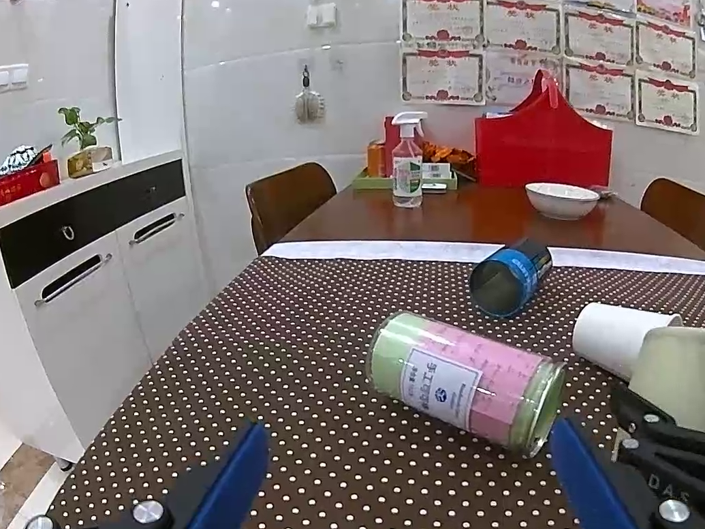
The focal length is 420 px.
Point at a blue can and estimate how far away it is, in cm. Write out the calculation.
Location: (505, 280)
Opposite edges: (495, 252), (529, 302)
Span in the image = sqrt((529 - 495)^2 + (302 - 252)^2) = 60 px
Real span: about 6.5 cm
Depth = focal length * real span / span in the image = 420 * 6.5 / 60 = 45.5 cm
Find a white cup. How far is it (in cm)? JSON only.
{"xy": [607, 335], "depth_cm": 33.4}
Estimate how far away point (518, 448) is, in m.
0.244
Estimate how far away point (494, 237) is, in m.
0.713
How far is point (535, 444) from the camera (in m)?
0.272
